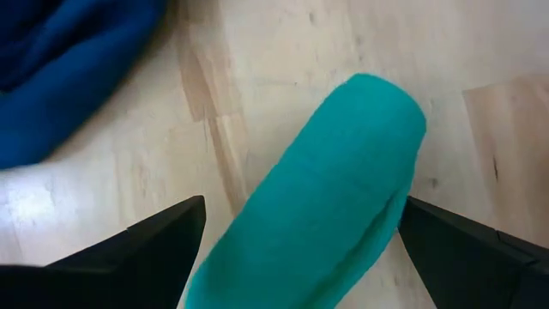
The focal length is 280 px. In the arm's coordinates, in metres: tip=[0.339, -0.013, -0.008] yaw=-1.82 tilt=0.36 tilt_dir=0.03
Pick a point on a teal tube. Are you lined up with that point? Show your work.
Teal tube: pixel (317, 206)
Going straight down, the gripper lands at: (302, 205)
Error right in the picture ≈ 0.006 m
Error up in the picture ≈ 0.002 m
Picture right, in the arm's axes = (cos(yaw), sin(yaw)) = (cos(-1.82), sin(-1.82)) = (-0.247, -0.969)
Picture up, in the arm's axes = (-sin(yaw), cos(yaw)) = (0.969, -0.247)
Move = error right × picture right + error up × picture up = 0.006 × (-0.247, -0.969) + 0.002 × (0.969, -0.247) = (0.000, -0.006) m
Goal = tip + move = (0.339, -0.013) + (0.000, -0.006) = (0.339, -0.019) m
Length of the move = √(0.000² + (-0.006)²) = 0.006 m
Lined up (within 0.02 m)? 0.006 < 0.02, so yes
